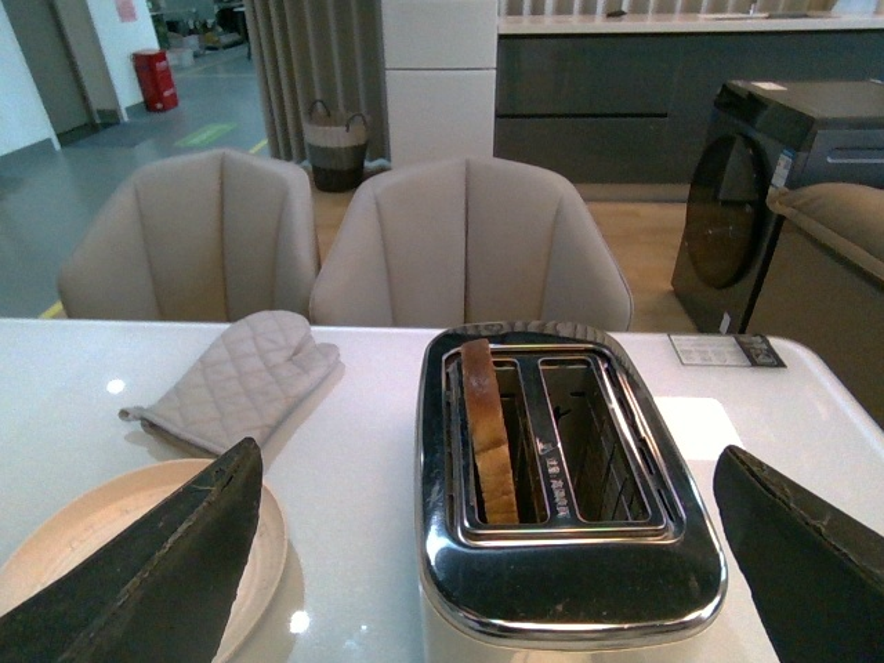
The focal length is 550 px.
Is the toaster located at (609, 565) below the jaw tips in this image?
Yes.
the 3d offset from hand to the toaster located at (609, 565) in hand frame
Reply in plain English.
7.1 cm right, 15.4 cm down and 9.5 cm forward, relative to the hand.
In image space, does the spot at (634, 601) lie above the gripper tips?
No.
